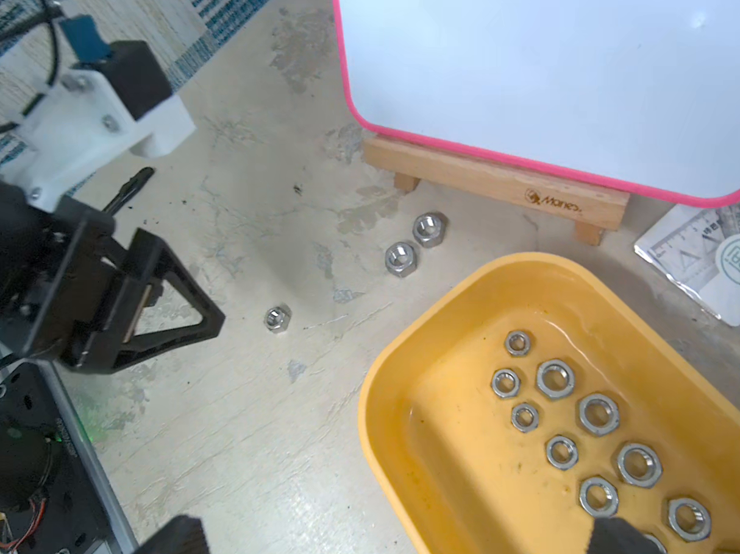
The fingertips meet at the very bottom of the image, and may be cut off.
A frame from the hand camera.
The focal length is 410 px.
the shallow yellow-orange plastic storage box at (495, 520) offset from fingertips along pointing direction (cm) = 12.2
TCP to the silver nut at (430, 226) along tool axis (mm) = 288
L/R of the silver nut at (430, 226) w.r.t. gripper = right
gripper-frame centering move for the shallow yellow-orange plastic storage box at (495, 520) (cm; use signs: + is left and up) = -6.3, -14.7
